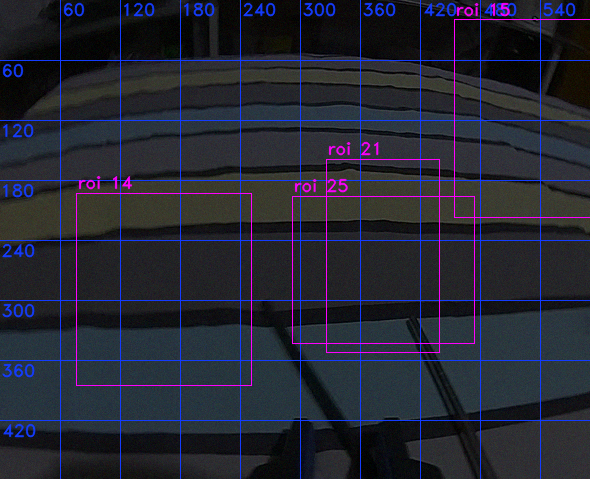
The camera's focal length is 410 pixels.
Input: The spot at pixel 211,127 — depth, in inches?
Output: 10.8 in
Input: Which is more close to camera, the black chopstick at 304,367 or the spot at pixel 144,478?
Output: The spot at pixel 144,478
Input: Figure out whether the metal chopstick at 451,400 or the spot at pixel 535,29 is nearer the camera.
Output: The metal chopstick at 451,400
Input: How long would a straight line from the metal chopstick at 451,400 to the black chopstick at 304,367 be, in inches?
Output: 2.1 in
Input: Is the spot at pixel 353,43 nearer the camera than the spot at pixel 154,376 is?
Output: No
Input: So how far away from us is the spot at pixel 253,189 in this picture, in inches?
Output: 8.5 in
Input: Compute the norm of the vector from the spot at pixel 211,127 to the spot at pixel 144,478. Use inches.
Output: 9.0 in
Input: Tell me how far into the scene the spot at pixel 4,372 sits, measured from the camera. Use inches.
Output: 5.1 in
